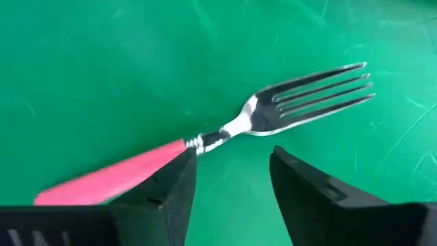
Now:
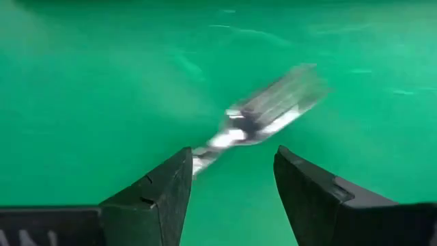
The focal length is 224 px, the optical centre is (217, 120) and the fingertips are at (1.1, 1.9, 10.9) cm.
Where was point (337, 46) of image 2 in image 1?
[382, 40]
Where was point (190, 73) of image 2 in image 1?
[208, 31]
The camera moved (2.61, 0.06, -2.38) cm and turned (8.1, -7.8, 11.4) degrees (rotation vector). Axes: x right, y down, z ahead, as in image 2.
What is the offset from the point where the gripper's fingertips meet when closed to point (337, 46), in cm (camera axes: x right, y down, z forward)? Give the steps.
Match in image 1: (382, 40)
Lens distortion: small
Without the rotation = (382, 40) rotated by (-8.1, 7.8, -11.4) degrees = (406, 32)
Disparity in x = 406 - 337 = 69 px
Pixels from centre = 406 - 217 = 189 px
Depth = (focal length × move right - pixels from centre × move ahead) / disparity = (224 × 2.61 - 189 × (-2.38)) / 69 = (584.64 - (-449.82)) / 69 = 1034.46 / 69 = 15.0 cm
Right of the camera = (x - centre x) × depth / focal length = (337 - 217) × 15.0 / 224 = 8.0 cm
Down from the camera = (y - centre y) × depth / focal length = (46 - 120) × 15.0 / 224 = -5.0 cm
Offset = (right, down, depth) - fingertips = (8.0, -5.0, 15.0) - (1.1, 1.9, 10.9) = (6.9, -6.9, 4.1) cm
Between the fingers? no
